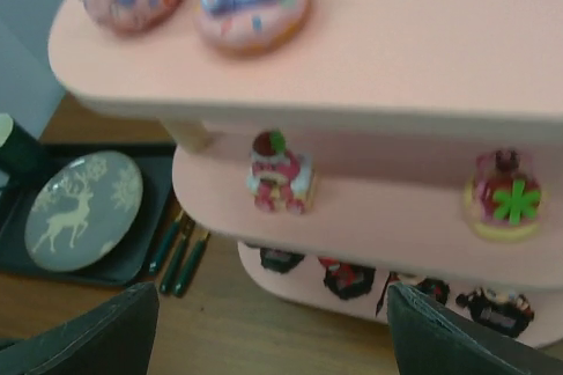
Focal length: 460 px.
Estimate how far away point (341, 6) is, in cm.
22.0
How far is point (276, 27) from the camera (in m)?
0.210
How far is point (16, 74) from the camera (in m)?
0.848
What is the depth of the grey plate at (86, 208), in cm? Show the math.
Real size ≈ 21.2 cm
Opposite edges: (34, 261), (133, 162)
Size in pixels = √((133 − 34)² + (261 − 162)²) = 140 px
Distance from the camera = focal length × real size / size in pixels = 460 × 21.2 / 140 = 69.7 cm
